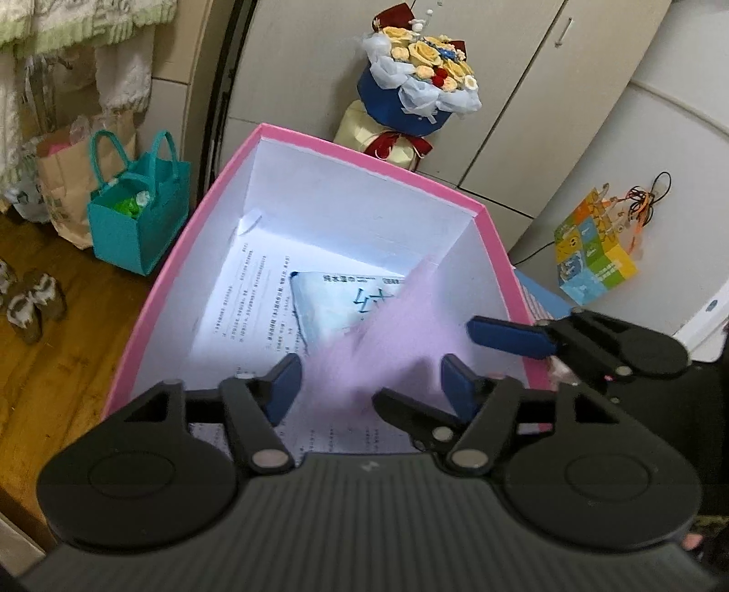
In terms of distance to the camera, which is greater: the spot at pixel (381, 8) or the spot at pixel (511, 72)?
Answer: the spot at pixel (511, 72)
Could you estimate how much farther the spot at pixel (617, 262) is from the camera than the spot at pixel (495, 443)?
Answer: around 57.0 centimetres
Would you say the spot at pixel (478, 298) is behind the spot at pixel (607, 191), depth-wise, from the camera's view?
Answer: no
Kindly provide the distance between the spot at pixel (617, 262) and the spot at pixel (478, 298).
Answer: around 62.3 centimetres
